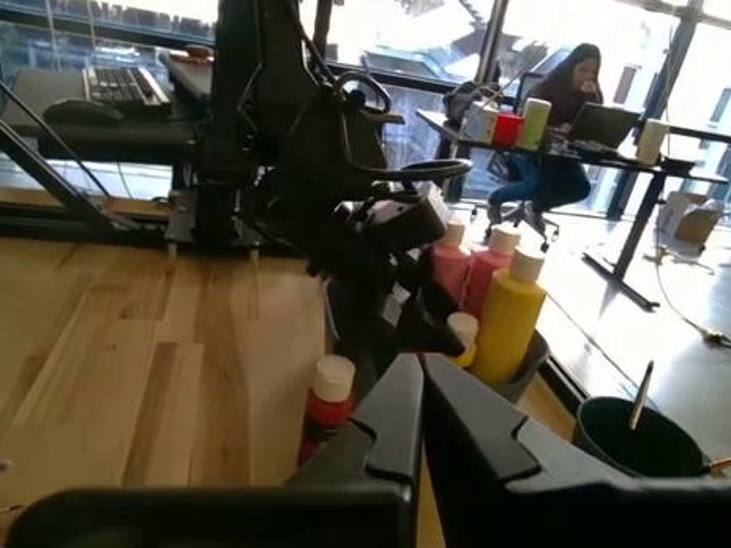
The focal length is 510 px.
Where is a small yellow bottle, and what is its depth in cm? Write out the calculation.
Location: (515, 299)
Endpoints: (484, 309), (534, 324)
Apparent span = √((534 − 484)² + (324 − 309)²) = 52 px
Actual span ≈ 4.5 cm
Distance from the camera = focal length × actual span ÷ apparent span = 510 × 4.5 ÷ 52 = 44.1 cm
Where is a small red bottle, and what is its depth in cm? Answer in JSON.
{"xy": [329, 397], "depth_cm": 35.2}
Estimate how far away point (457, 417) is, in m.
0.08
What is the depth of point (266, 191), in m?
0.40
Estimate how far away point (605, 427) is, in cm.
36.6
